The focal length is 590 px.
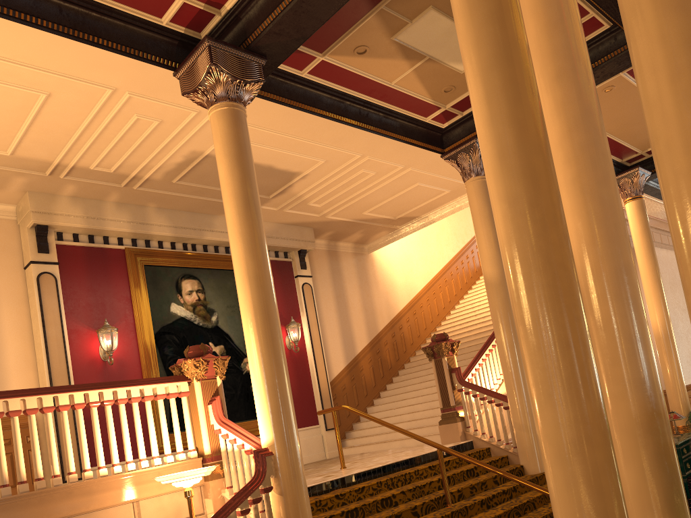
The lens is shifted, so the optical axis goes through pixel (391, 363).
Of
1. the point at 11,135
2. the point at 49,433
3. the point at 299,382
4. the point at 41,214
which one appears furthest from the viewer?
the point at 299,382

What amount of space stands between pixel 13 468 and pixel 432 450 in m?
5.89

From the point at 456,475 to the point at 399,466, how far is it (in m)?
0.78

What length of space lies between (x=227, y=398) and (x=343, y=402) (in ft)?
9.72

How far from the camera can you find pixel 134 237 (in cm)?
984

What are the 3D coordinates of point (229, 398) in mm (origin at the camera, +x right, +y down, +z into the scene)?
(-2907, 639, 10566)

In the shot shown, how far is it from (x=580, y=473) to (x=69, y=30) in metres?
5.56

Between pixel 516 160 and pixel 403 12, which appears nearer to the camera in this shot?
pixel 516 160

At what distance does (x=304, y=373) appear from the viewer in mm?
11915

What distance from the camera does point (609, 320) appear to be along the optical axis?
3.47m

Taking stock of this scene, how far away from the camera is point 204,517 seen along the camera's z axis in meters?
6.11

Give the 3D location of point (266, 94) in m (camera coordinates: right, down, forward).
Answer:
(-1.45, -3.02, 6.56)

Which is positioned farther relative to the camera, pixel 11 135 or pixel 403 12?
pixel 11 135

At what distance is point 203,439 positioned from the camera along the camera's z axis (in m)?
6.16

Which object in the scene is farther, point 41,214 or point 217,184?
point 217,184

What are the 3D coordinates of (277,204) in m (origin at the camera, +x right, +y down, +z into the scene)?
(-2.12, -2.90, 10.71)

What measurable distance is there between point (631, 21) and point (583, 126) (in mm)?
1029

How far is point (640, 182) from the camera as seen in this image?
11313mm

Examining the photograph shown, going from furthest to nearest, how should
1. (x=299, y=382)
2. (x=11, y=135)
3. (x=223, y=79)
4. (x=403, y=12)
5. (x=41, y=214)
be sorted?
(x=299, y=382)
(x=41, y=214)
(x=11, y=135)
(x=403, y=12)
(x=223, y=79)

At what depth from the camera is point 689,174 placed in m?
2.37

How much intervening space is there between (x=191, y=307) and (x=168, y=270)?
2.42ft

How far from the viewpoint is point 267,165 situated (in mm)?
9101

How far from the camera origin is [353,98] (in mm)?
7418
